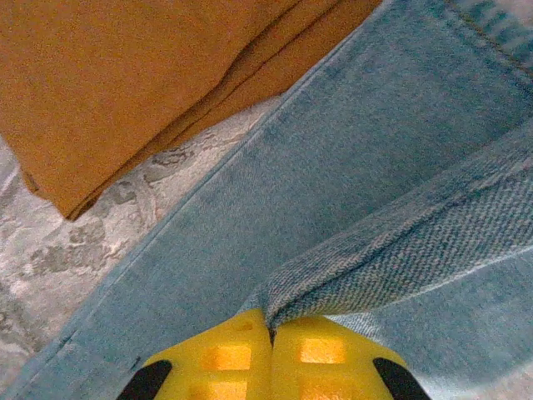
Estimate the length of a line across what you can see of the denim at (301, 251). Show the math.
Actual size ≈ 15.7 cm
Opposite edges: (218, 165), (389, 343)
Apparent size = √((389 − 218)² + (343 − 165)²) = 247 px
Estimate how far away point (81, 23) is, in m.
0.215
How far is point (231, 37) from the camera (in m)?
0.187
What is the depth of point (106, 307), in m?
0.298
